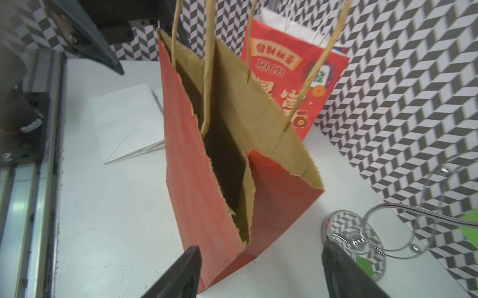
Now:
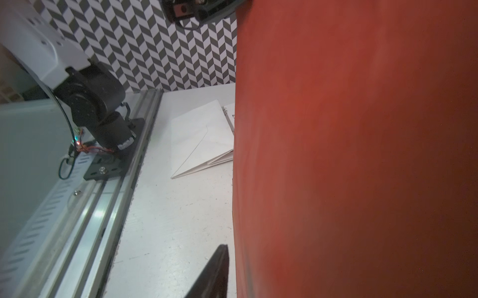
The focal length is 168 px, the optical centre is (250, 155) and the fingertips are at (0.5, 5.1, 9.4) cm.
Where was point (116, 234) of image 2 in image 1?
[50, 218]
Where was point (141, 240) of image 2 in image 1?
[83, 219]
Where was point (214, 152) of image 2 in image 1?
[148, 140]
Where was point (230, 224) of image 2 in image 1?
[170, 200]
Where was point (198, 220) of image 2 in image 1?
[140, 197]
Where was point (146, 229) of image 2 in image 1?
[86, 209]
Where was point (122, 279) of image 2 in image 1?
[71, 250]
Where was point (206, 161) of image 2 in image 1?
[141, 148]
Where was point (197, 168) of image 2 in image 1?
[132, 154]
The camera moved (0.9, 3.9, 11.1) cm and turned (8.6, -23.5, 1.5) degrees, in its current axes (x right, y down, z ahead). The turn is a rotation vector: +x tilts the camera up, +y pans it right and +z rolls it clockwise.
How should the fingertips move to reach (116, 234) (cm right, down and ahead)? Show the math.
Same point in image 1: (50, 218)
Lens distortion: small
Without the rotation = (50, 218) rotated by (-8.6, 23.5, -1.5) degrees = (162, 228)
Disparity in x = 162 − 116 = 46 px
Pixels from centre = 162 − 250 = -88 px
Depth = (focal length × move right − pixels from centre × move ahead) ÷ disparity = (168 × 0.9 − (-88) × 11.1) ÷ 46 = (151.2 − (-976.8)) ÷ 46 = 1128 ÷ 46 = 24.5 cm
Right of the camera ≈ -19.8 cm
Down from the camera ≈ 10.9 cm
Offset = (right, down, depth) − fingertips = (-19.8, 10.9, 24.5) − (0.5, 5.1, 9.4) = (-20.3, 5.8, 15.1) cm
Would the fingertips close on that exact spot? no
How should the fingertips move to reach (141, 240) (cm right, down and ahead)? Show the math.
Same point in image 1: (83, 219)
Lens distortion: small
Without the rotation = (83, 219) rotated by (-8.6, 23.5, -1.5) degrees = (180, 232)
Disparity in x = 180 − 141 = 39 px
Pixels from centre = 180 − 250 = -70 px
Depth = (focal length × move right − pixels from centre × move ahead) ÷ disparity = (168 × 0.9 − (-70) × 11.1) ÷ 39 = (151.2 − (-777)) ÷ 39 = 928.2 ÷ 39 = 23.8 cm
Right of the camera ≈ -15.7 cm
Down from the camera ≈ 11.3 cm
Offset = (right, down, depth) − fingertips = (-15.7, 11.3, 23.8) − (0.5, 5.1, 9.4) = (-16.2, 6.2, 14.4) cm
Would the fingertips close on that exact spot? no
